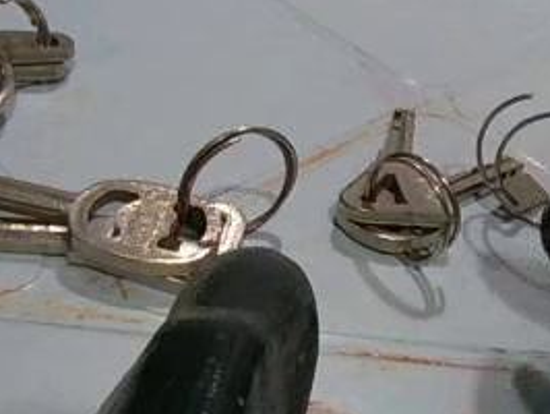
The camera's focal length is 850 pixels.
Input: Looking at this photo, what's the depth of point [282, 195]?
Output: 0.166 m.
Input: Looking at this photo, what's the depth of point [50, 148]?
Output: 0.174 m.
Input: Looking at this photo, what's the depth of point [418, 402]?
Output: 0.128 m.
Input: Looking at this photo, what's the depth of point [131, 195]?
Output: 0.156 m.
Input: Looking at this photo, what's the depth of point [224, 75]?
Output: 0.214 m.
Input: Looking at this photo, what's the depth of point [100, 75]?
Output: 0.203 m.
